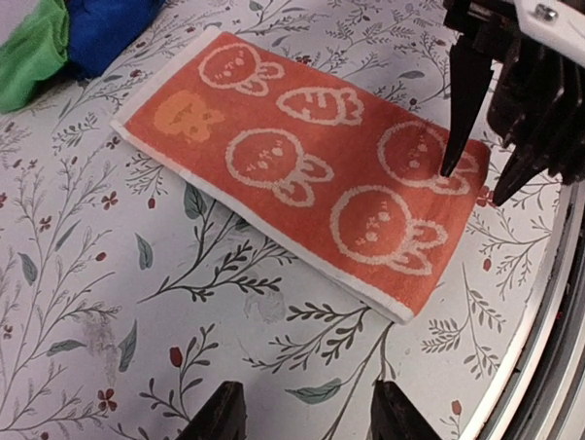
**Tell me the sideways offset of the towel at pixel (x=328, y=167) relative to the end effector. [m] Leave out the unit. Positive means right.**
+0.012

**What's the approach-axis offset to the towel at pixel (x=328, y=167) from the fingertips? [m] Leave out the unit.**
0.132

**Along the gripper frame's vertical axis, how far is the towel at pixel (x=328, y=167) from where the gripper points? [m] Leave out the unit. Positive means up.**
+0.035

